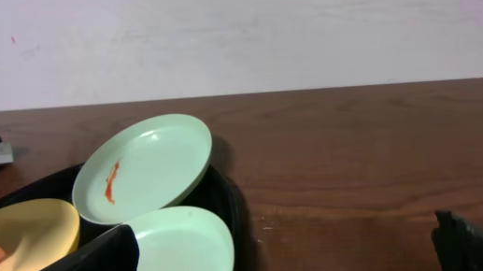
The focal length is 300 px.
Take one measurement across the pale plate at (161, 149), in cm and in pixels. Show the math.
True size ≈ 17.9 cm
Opposite edges: (73, 191), (211, 145)
Apparent size = √((211 − 73)² + (191 − 145)²) = 145 px
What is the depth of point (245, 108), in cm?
57.0
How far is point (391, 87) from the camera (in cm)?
56.3
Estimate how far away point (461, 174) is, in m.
0.343
